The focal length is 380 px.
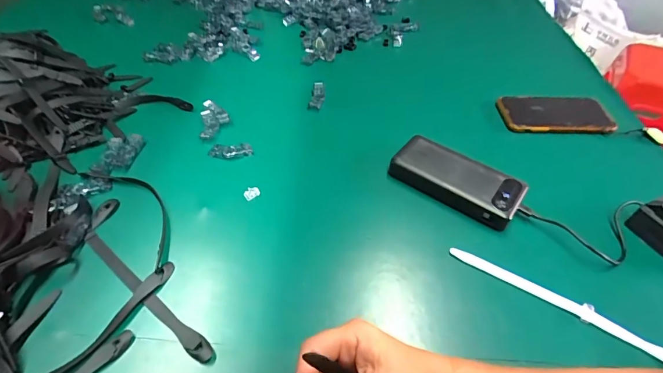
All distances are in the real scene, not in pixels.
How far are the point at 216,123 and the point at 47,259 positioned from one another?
0.27 meters

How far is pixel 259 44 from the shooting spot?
75.2 cm

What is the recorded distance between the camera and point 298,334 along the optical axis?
0.35 metres

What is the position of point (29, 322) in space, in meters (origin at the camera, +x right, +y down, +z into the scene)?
(-0.284, 0.128, 0.352)

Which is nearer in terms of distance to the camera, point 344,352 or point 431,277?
point 344,352

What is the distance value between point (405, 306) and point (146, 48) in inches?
38.37

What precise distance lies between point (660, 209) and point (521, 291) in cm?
18.8

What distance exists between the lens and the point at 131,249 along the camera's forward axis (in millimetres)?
404

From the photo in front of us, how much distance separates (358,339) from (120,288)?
0.26 meters

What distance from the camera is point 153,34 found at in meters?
0.95

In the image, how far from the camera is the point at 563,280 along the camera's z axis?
1.396 feet

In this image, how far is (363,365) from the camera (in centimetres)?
26.8

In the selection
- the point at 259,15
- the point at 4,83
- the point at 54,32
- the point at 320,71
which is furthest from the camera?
the point at 54,32

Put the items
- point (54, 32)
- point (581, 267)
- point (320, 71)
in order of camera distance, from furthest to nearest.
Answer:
point (54, 32)
point (320, 71)
point (581, 267)

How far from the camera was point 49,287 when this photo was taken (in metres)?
0.38

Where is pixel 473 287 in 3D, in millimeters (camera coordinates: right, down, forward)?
(148, 106, 395)

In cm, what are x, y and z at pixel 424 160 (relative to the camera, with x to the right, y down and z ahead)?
(12.0, -3.3, 48.3)

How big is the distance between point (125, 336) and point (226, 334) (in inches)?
3.59

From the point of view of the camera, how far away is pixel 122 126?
1.823 ft

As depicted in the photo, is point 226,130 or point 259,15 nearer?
point 226,130

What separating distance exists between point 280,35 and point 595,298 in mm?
698

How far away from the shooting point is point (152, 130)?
0.55m

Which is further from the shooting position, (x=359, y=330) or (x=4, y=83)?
(x=4, y=83)
